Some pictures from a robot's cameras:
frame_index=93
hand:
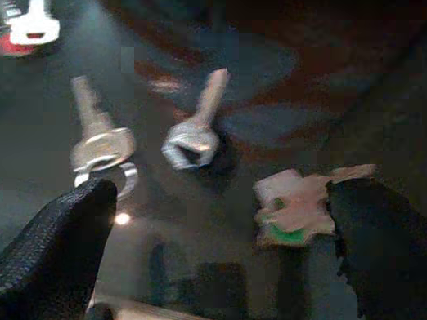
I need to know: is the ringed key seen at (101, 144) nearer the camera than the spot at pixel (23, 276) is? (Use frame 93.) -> No.
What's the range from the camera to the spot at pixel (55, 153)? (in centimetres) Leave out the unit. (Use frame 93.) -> 16.3
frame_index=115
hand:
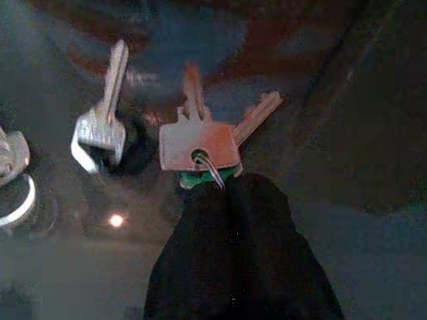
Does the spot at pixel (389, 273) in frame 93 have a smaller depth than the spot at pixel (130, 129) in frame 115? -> Yes.
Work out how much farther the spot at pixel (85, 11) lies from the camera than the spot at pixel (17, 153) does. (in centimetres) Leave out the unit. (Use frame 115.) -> 3.0
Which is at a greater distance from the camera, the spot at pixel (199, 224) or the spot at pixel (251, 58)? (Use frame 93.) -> spot at pixel (251, 58)
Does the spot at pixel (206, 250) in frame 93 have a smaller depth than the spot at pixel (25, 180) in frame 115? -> No.
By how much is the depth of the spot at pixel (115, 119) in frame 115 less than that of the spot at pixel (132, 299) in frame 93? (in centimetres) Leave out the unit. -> 2.6
